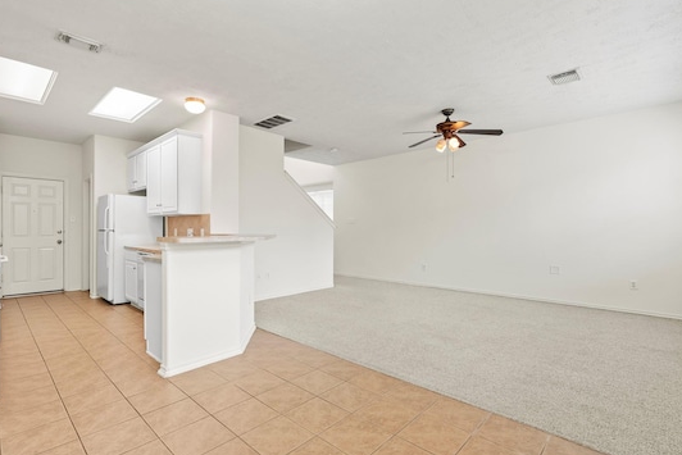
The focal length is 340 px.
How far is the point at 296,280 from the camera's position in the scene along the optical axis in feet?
19.9

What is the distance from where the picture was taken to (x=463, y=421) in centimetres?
208

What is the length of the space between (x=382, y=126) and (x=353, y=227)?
3.29m

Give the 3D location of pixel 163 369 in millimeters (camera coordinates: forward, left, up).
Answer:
(2542, 1410, -1125)

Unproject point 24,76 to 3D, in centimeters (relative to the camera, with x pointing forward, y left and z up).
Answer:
(366, 364, 174)

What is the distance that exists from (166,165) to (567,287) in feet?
20.5

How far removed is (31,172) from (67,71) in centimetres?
336

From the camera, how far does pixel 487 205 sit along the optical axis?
6182mm

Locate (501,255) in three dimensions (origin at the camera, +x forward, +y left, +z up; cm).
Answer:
(601, -277, -50)

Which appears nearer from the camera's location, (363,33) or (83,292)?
(363,33)

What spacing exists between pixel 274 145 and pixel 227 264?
324 cm

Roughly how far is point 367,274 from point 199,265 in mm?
5632

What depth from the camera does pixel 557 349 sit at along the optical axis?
3.38m

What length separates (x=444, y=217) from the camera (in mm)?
6735

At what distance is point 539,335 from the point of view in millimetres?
3813

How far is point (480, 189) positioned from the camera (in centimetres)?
628

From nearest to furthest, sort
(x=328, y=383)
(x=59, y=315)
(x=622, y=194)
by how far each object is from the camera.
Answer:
1. (x=328, y=383)
2. (x=59, y=315)
3. (x=622, y=194)

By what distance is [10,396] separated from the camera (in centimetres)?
215

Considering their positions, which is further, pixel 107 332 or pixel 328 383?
pixel 107 332

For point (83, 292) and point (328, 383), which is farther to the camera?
point (83, 292)

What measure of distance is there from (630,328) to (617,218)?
1666 millimetres

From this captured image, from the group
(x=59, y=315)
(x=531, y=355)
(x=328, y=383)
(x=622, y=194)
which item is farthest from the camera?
(x=622, y=194)

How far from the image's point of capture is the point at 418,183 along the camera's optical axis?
710 centimetres
